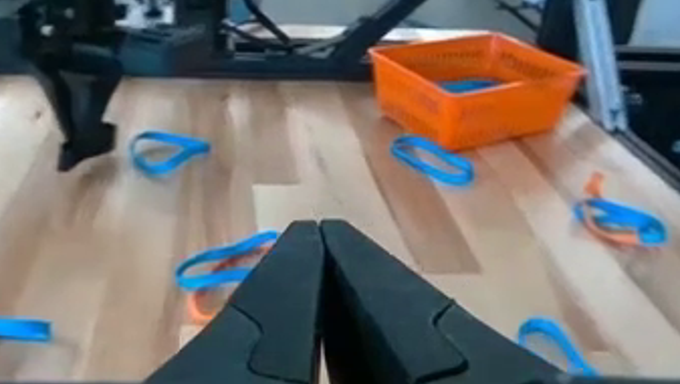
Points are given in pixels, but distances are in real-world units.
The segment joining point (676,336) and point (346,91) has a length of 349 mm.
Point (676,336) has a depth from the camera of 374 mm.
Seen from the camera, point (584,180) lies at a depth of 518 mm.
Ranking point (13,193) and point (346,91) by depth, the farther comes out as point (346,91).
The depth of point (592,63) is 627 mm.
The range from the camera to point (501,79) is 634 mm.
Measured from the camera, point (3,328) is 297 mm away.
